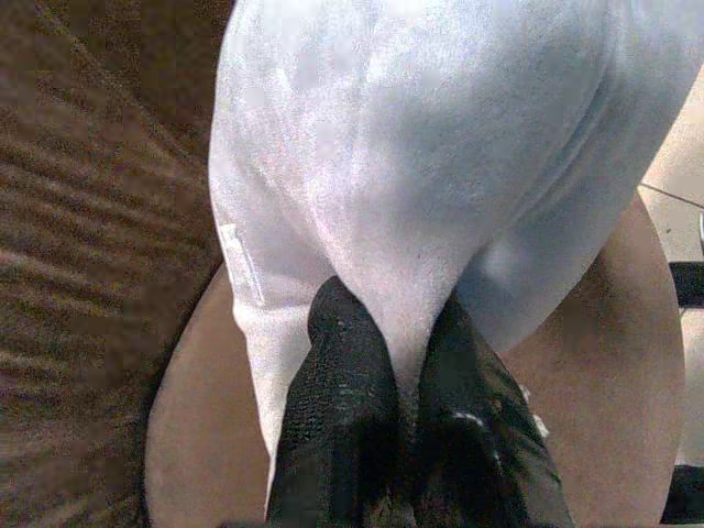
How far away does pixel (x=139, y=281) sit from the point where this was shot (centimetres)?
48.4 centimetres from the camera.
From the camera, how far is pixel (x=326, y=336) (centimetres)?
That's 6.7 centimetres.
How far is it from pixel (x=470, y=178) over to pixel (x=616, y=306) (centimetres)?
It comes to 35.7 centimetres.
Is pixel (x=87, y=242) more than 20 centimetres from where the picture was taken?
yes
